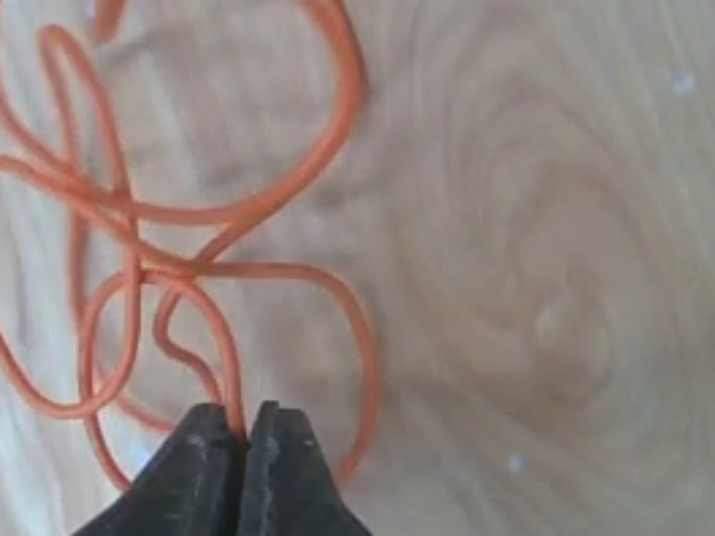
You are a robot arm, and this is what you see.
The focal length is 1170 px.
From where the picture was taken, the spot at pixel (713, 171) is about 136 mm away.
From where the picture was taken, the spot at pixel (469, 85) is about 142 mm away.
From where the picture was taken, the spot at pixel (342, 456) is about 163 mm away.
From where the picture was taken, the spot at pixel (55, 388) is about 175 mm away.
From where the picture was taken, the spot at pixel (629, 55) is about 135 mm away.
